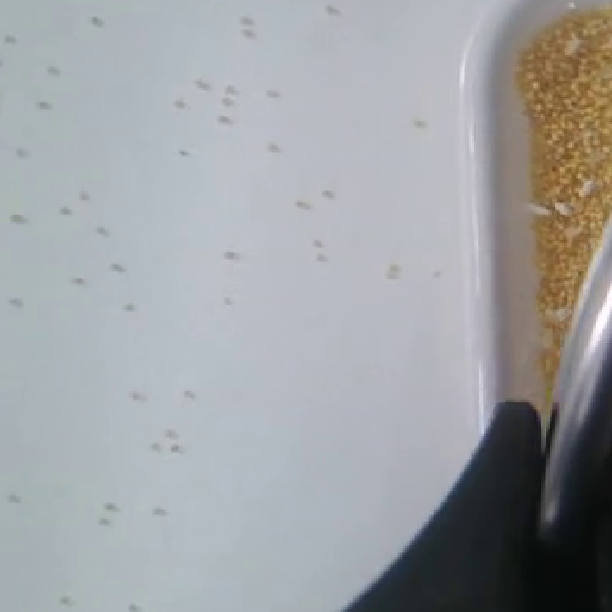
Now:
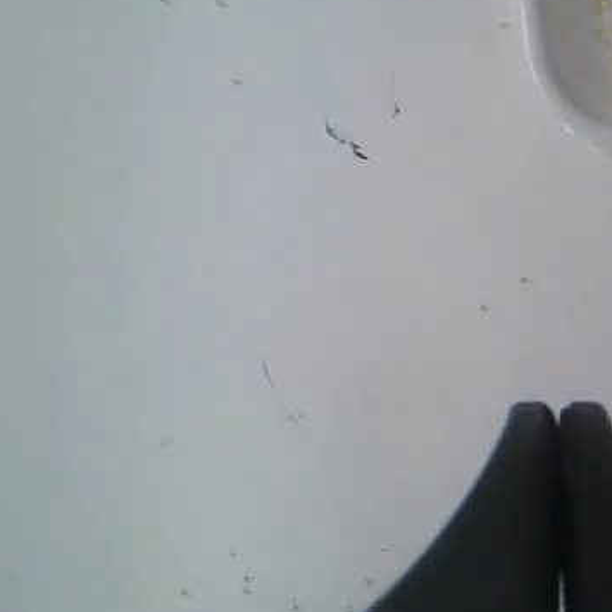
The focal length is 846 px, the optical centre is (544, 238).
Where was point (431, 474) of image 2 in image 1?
out of view
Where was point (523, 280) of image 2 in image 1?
out of view
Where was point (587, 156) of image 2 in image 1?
out of view
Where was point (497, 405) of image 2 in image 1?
out of view
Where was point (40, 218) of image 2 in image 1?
out of view
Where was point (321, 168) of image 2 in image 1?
out of view
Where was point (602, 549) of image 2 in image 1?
on the gripper
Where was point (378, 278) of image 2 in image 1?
out of view
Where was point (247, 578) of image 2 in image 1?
out of view
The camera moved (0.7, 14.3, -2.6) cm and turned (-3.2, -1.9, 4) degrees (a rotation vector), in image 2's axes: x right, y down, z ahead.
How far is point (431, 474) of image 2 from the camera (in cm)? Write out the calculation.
Same point in image 1: out of view, so can't triangulate
Estimated depth ≈ 24.2 cm
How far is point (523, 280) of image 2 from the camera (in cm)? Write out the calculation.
Same point in image 1: out of view, so can't triangulate
Estimated depth ≈ 23.6 cm
